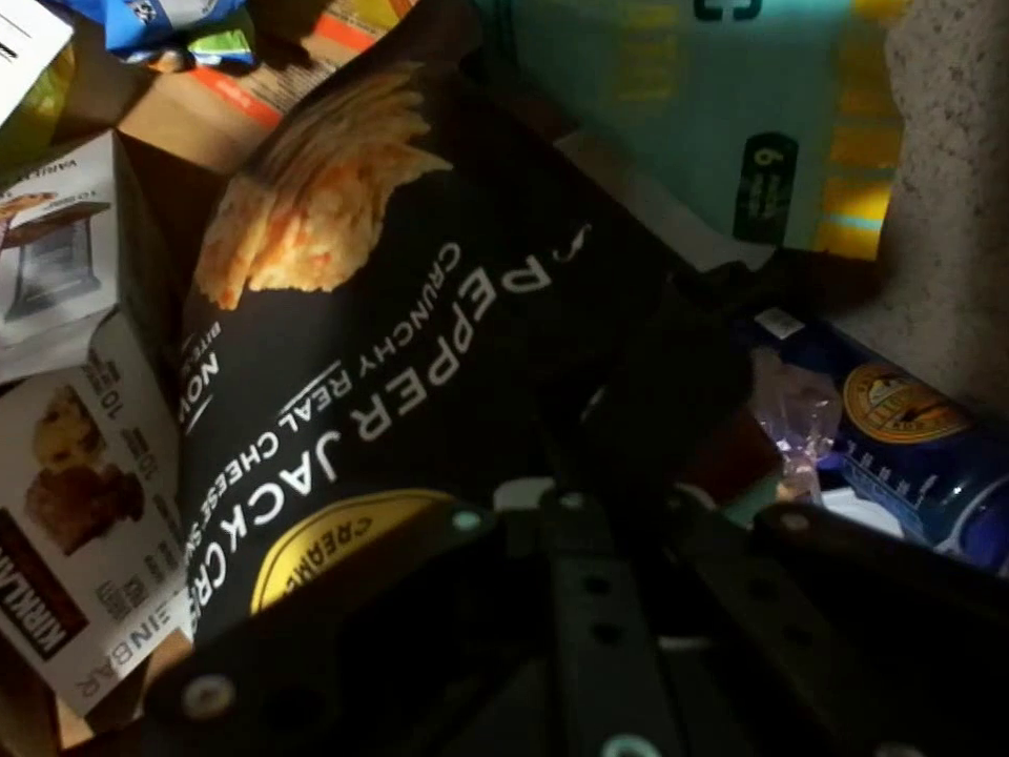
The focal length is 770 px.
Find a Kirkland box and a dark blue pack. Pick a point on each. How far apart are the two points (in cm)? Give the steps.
Kirkland box: at (47, 526), depth: about 23.5 cm
Dark blue pack: at (921, 442), depth: about 54.6 cm
Offset across the image: about 46.2 cm
Depth offset = 54.6 - 23.5 = 31.1 cm
Total distance = sqrt(offset across the image^2 + depth offset^2) = sqrt(46.2^2 + 31.1^2) = 55.7 cm
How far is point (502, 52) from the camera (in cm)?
30.5
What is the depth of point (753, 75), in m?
0.256
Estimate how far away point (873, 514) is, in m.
0.584
